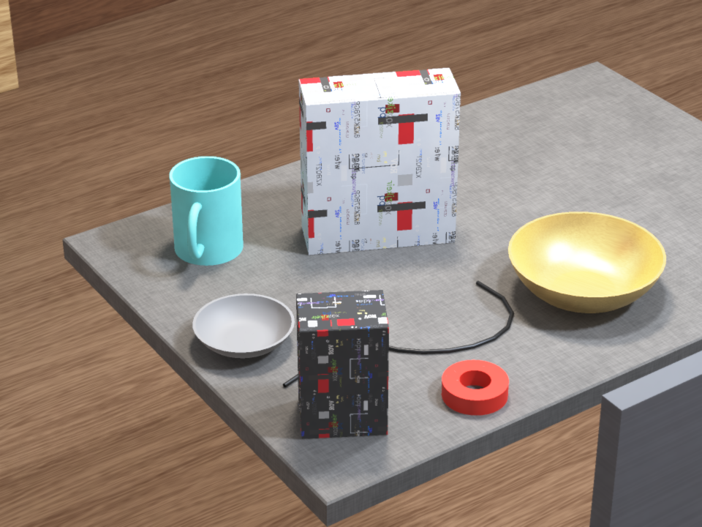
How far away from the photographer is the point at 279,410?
1.747 m

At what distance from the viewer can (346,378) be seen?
167.1cm

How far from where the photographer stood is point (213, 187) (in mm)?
1997

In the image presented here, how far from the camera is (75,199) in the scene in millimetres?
3901

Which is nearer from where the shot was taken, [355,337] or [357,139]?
[355,337]

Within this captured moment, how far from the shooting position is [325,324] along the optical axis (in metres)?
1.646

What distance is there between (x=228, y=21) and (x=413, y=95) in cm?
283.4

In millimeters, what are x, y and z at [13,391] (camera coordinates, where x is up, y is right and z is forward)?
(-243, -639, 3314)

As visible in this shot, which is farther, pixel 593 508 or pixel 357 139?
pixel 357 139

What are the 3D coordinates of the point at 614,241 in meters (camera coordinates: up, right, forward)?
(0.024, 0.294, 1.955)

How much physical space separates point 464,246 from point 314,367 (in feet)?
1.290

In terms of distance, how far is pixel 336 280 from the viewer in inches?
76.39

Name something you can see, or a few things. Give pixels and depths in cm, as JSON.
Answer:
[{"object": "box", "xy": [379, 160], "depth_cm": 192.9}]

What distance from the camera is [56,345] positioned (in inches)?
135.42

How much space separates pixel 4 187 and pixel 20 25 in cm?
69.7

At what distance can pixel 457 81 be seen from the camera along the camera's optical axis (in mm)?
4370

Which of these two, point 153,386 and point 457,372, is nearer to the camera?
point 457,372

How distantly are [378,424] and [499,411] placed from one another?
127mm
